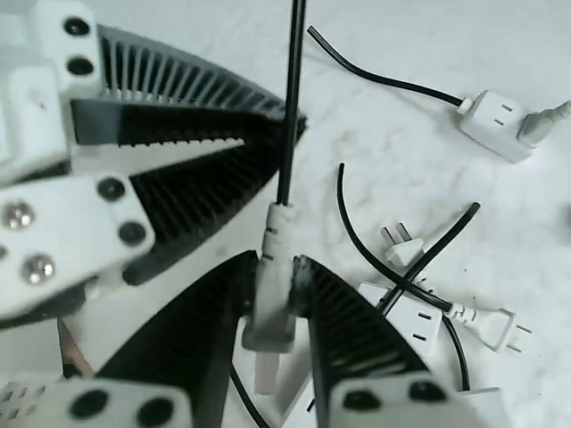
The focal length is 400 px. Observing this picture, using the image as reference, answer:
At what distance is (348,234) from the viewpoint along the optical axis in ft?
0.830

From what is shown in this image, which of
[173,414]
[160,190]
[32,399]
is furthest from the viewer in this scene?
[32,399]

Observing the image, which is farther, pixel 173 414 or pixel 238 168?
pixel 238 168

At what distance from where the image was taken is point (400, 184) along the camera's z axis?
0.267m

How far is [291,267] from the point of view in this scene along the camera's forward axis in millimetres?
123

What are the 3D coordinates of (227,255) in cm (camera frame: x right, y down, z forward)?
(-4.1, 2.5, 24.7)

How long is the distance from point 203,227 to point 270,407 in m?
0.153

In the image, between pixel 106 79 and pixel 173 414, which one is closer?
pixel 173 414

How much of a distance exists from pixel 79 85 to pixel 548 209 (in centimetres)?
27.3

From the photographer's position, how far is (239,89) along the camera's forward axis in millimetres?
119

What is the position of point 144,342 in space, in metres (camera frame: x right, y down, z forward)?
(-0.034, 0.029, 0.091)

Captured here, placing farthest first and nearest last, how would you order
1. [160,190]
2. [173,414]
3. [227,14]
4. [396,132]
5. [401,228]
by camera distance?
[227,14] > [396,132] > [401,228] > [160,190] > [173,414]

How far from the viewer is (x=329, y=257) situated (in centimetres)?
24.7

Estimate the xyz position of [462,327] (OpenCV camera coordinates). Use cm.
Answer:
(9.6, 6.5, 23.0)

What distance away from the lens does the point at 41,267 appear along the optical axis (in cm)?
6.9

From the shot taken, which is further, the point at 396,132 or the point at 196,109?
the point at 396,132

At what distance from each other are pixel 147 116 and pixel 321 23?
262 millimetres

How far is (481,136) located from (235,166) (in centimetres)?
21.5

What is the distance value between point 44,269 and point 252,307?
63 mm

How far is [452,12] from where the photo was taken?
32.7cm

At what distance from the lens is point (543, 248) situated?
0.250 meters

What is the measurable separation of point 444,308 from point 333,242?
0.074 meters

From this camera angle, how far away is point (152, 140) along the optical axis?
0.108 metres
